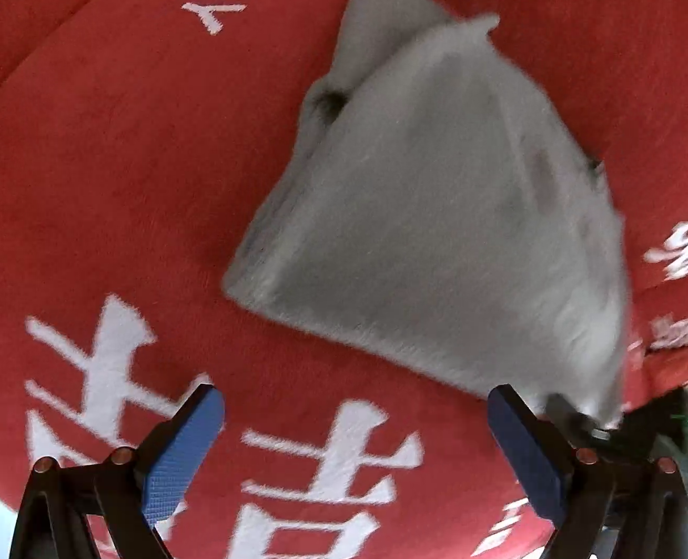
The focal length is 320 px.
3D dist the spot at [209, 46] to the spot at [354, 323] (cm): 15
the spot at [354, 323] camera range (cm): 13
the spot at [430, 175] z-depth (cm): 16
foreground pick, the spot at [209, 46] vs the spot at [83, 353]: spot at [83, 353]
the spot at [430, 175]–the spot at [426, 367] distance (cm): 10
